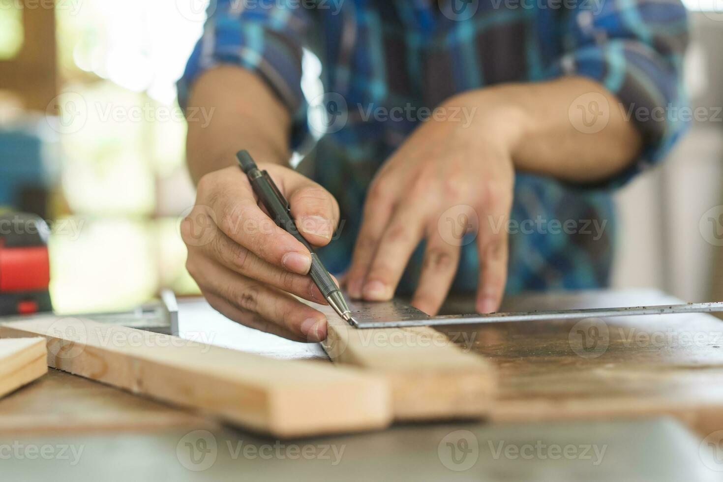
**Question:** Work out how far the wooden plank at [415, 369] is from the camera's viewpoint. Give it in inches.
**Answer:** 17.2in.

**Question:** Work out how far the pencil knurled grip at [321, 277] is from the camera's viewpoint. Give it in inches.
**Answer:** 23.1in.

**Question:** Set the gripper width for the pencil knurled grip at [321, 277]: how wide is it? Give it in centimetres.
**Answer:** 1.0cm.

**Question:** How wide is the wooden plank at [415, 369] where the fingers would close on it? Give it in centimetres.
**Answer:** 4.5cm.

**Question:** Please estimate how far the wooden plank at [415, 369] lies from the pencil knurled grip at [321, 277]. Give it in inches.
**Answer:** 6.4in.

